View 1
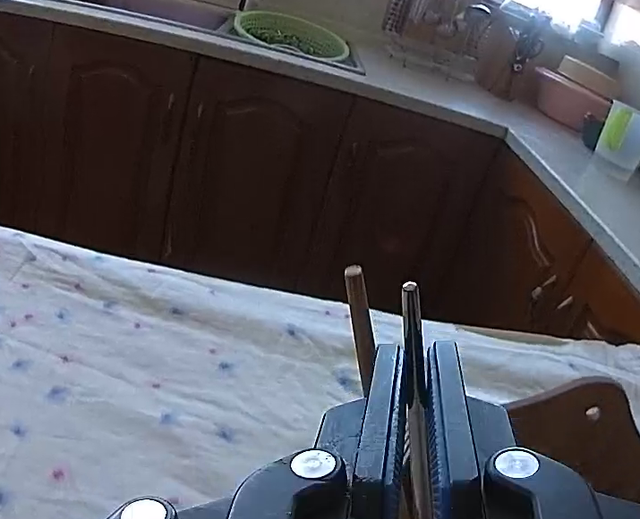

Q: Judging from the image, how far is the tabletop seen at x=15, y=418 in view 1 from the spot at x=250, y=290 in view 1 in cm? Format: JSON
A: {"answer_cm": 24.3}
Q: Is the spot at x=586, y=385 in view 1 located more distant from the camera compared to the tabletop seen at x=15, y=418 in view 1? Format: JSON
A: {"answer": false}
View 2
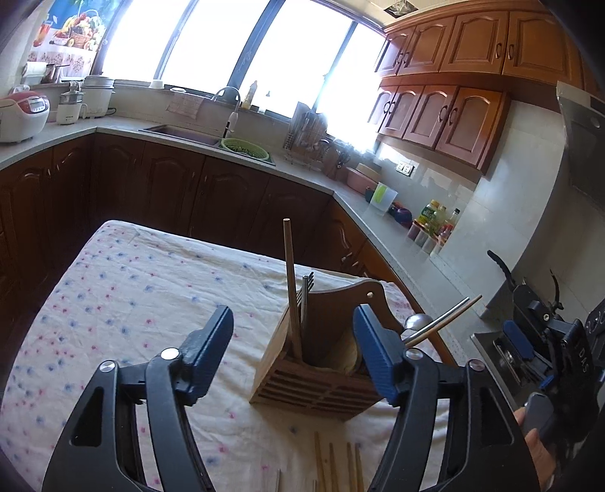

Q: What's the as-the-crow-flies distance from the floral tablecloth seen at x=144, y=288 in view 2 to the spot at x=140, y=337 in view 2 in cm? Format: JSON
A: {"answer_cm": 9.4}
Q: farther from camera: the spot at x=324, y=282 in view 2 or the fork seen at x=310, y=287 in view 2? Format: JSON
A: {"answer": "spot at x=324, y=282 in view 2"}
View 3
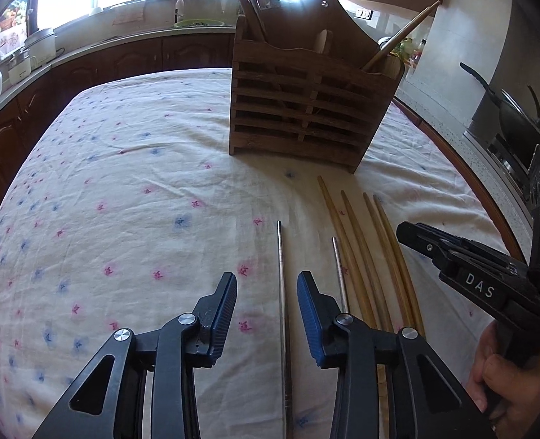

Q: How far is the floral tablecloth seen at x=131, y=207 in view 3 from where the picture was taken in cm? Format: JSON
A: {"answer_cm": 15.7}
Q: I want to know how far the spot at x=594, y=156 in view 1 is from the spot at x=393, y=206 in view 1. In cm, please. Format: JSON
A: {"answer_cm": 52.5}
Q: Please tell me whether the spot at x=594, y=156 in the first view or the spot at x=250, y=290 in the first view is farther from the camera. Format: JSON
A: {"answer": "spot at x=594, y=156 in the first view"}
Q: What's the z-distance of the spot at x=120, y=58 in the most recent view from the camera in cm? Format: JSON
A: {"answer_cm": 72.9}
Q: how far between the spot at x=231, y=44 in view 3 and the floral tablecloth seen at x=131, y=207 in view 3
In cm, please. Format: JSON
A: {"answer_cm": 117.1}
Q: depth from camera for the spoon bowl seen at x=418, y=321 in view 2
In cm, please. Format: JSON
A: {"answer_cm": 24.2}
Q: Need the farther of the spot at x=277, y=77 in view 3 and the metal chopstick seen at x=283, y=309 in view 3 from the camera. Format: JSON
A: {"answer": "spot at x=277, y=77 in view 3"}
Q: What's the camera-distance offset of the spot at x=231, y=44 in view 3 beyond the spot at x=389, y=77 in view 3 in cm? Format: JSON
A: {"answer_cm": 74.5}
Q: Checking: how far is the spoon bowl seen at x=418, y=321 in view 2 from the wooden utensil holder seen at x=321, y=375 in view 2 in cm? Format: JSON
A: {"answer_cm": 13.6}
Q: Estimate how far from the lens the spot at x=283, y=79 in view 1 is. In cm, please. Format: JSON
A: {"answer_cm": 113.8}
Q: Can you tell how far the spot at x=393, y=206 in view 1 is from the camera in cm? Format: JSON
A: {"answer_cm": 129.6}
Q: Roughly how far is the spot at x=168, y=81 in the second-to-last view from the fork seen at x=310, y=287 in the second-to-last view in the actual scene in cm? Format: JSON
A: {"answer_cm": 201.6}
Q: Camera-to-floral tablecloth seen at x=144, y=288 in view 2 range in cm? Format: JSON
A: {"answer_cm": 31.6}
